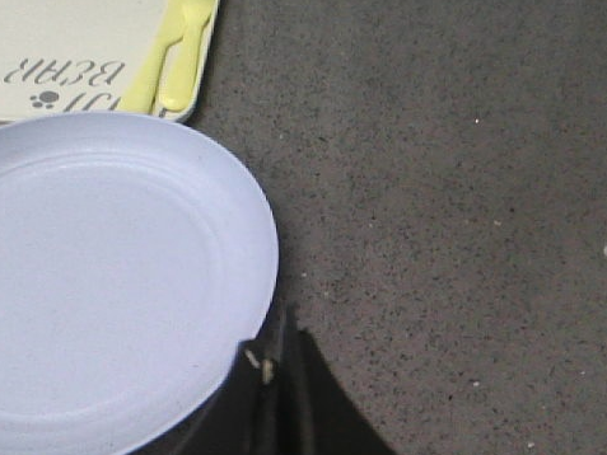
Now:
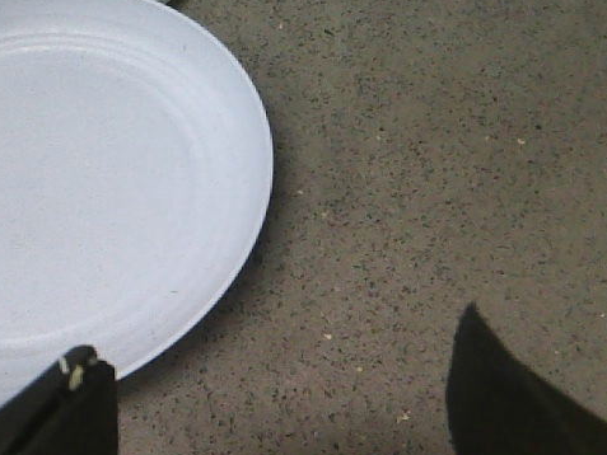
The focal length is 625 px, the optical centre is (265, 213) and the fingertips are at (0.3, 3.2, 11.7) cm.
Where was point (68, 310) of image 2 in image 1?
[102, 387]
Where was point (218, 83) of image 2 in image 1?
[229, 186]
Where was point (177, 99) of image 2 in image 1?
[194, 201]
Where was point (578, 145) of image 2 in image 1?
[549, 224]
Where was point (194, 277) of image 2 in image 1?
[212, 352]
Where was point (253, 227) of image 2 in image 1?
[262, 307]
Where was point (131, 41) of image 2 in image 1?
[154, 155]
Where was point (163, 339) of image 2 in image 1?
[186, 408]
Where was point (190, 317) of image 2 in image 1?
[210, 386]
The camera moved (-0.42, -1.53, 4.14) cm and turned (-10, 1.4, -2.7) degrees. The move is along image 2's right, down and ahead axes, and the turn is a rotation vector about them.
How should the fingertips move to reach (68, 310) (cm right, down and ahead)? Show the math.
Same point in image 1: (102, 387)
Lens distortion: small
With the camera's turn undone = (102, 387) rotated by (10, -1.4, 2.7) degrees = (86, 267)
Parallax in y = 267 - 310 = -43 px
Pixels from centre = 267 - 213 = 54 px
Depth = (focal length * move down - pixels from centre * move ahead) / parallax = (625 * (-1.53) - 54 * 4.14) / (-43) = (-956.25 - 223.56) / (-43) = -1179.81 / (-43) = 27.4 cm
Right of the camera = (x - centre x) * depth / focal length = (68 - 265) * 27.4 / 625 = -8.6 cm
Down from the camera = (y - centre y) * depth / focal length = (310 - 213) * 27.4 / 625 = 4.3 cm
Offset = (right, down, depth) - fingertips = (-8.6, 4.3, 27.4) - (0.3, 3.2, 11.7) = (-8.9, 1.1, 15.7) cm
Between the fingers? no
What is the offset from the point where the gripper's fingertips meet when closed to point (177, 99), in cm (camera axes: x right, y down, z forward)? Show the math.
Same point in image 1: (194, 201)
Lens distortion: small
With the camera's turn undone = (194, 201) rotated by (10, -1.4, 2.7) degrees = (180, 86)
Parallax in y = 86 - 99 = -13 px
Pixels from centre = 86 - 213 = -127 px
Depth = (focal length * move down - pixels from centre * move ahead) / parallax = (625 * (-1.53) - (-127) * 4.14) / (-13) = (-956.25 - (-525.78)) / (-13) = -430.47 / (-13) = 33.1 cm
Right of the camera = (x - centre x) * depth / focal length = (177 - 265) * 33.1 / 625 = -4.7 cm
Down from the camera = (y - centre y) * depth / focal length = (99 - 213) * 33.1 / 625 = -6.0 cm
Offset = (right, down, depth) - fingertips = (-4.7, -6.0, 33.1) - (0.3, 3.2, 11.7) = (-5.0, -9.2, 21.4) cm
Between the fingers? no
